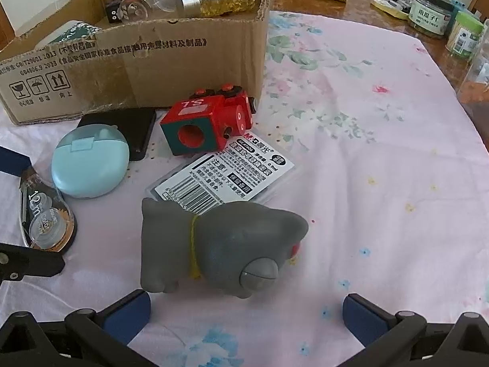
Can you estimate how long the grey toy animal @ (x=218, y=248) is (cm)? Format: JSON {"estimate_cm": 6.7}
The grey toy animal @ (x=218, y=248): how wide (cm)? Format: JSON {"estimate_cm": 3.7}
